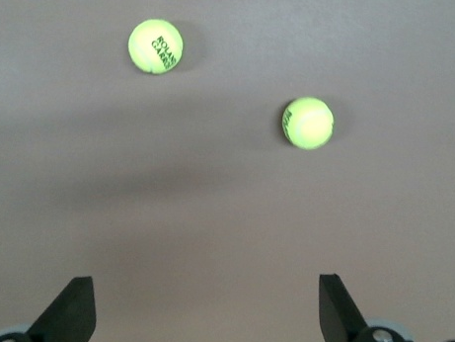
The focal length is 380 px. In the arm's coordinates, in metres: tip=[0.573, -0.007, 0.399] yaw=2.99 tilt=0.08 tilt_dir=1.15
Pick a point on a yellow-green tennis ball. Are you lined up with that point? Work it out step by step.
Yellow-green tennis ball: pixel (156, 44)
Going straight down, the gripper lands at: (228, 130)
Offset right in the picture ≈ -0.087 m
Offset up in the picture ≈ 0.118 m
Picture right, in the arm's axes = (cos(yaw), sin(yaw)) = (cos(2.99), sin(2.99)) = (-0.989, 0.151)
Picture up, in the arm's axes = (-sin(yaw), cos(yaw)) = (-0.151, -0.989)
Move = offset right × picture right + offset up × picture up = -0.087 × (-0.989, 0.151) + 0.118 × (-0.151, -0.989) = (0.068, -0.130) m
New position = tip + move = (0.573, -0.007) + (0.068, -0.130) = (0.641, -0.137) m
Distance to move = √(0.068² + (-0.130)²) = 0.147 m
Lined up (within 0.02 m)? 0.147 ≥ 0.02, so no
